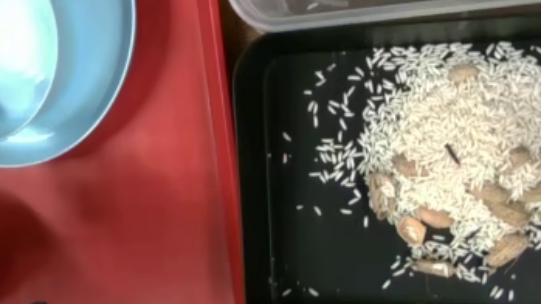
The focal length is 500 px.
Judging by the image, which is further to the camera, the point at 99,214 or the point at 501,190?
the point at 99,214

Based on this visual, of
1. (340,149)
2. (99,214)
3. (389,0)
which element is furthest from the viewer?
(99,214)

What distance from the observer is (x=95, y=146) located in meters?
0.316

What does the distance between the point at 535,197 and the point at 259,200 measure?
149mm

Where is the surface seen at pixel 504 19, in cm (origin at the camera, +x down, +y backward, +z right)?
(-6.7, -26.2, 11.7)

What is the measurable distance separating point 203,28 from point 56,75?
0.088m

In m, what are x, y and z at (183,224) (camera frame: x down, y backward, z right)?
(0.045, -0.315, -0.055)

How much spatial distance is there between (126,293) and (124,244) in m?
0.034

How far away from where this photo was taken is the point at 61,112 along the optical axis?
11.70 inches

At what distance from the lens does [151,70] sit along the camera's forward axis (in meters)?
0.303

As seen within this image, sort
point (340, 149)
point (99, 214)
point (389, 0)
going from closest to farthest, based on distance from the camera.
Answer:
point (389, 0) → point (340, 149) → point (99, 214)

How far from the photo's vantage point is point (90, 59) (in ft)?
0.960

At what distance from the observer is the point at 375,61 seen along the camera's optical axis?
28.6cm

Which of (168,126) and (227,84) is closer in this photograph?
(227,84)

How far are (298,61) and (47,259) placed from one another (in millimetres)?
215

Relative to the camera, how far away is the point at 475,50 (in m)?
0.278

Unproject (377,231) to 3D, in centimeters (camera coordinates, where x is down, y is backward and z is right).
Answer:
(4.6, -29.9, 6.1)

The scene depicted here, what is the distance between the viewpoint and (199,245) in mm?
316

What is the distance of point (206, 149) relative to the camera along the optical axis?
0.306 meters

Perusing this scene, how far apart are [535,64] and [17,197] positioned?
0.325m

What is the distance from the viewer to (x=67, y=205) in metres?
0.325

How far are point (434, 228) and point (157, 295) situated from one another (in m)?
0.177
